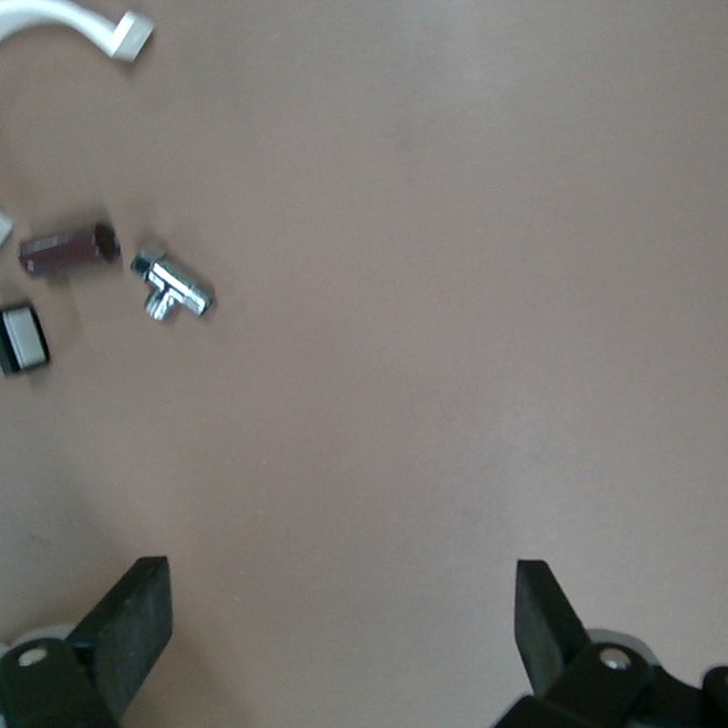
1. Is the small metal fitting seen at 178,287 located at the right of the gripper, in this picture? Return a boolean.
False
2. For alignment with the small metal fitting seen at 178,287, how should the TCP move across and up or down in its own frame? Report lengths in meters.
0.130 m to the left; 0.098 m up
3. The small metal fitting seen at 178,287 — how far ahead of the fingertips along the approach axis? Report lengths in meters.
Approx. 0.252 m
